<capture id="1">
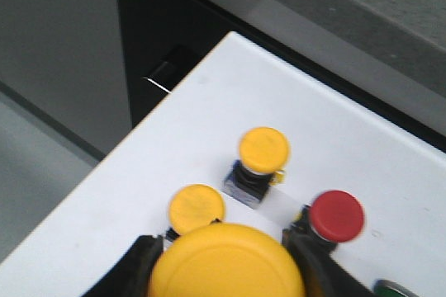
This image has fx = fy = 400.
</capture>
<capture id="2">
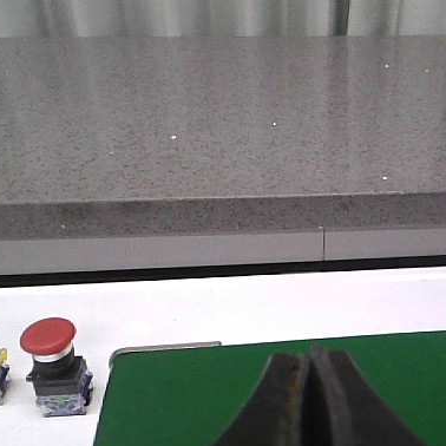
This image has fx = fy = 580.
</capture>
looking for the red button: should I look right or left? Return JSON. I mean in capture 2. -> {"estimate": "left"}
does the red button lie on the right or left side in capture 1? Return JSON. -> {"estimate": "right"}
